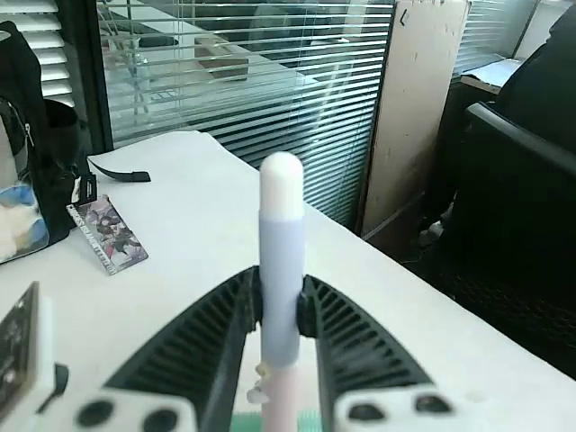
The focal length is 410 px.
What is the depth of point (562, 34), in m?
0.581
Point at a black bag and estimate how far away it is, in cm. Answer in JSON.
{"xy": [26, 171], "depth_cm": 37.5}
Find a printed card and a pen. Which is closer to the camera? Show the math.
Printed card: at (107, 238), depth ≈ 42.2 cm
Pen: at (278, 234), depth ≈ 12.2 cm
Comparison: 12.2 < 42.2
Closer to the camera: pen
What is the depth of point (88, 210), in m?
0.423
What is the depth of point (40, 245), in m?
0.409
